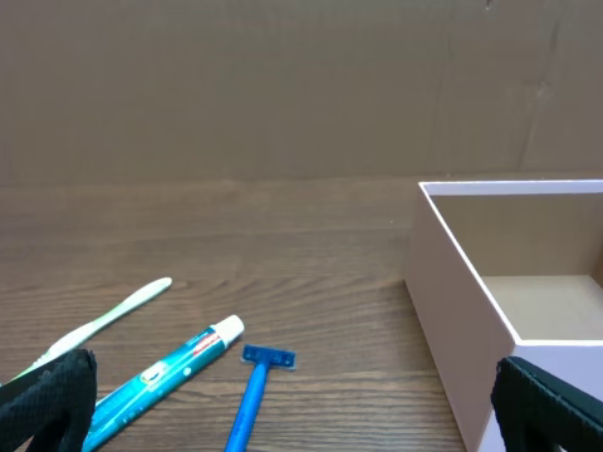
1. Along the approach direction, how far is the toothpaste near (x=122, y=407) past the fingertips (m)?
roughly 0.115 metres
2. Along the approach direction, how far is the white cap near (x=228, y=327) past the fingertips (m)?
roughly 0.182 metres
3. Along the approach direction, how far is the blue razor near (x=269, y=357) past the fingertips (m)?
roughly 0.161 metres
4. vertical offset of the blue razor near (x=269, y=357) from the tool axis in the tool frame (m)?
0.150 metres down
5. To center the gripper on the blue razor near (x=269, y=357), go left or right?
left
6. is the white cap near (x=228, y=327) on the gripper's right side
no
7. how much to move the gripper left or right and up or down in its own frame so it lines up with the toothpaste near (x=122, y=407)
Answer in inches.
4.5 inches left, 5.9 inches down
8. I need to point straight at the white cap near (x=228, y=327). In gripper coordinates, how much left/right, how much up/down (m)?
0.054 metres left, 0.139 metres down
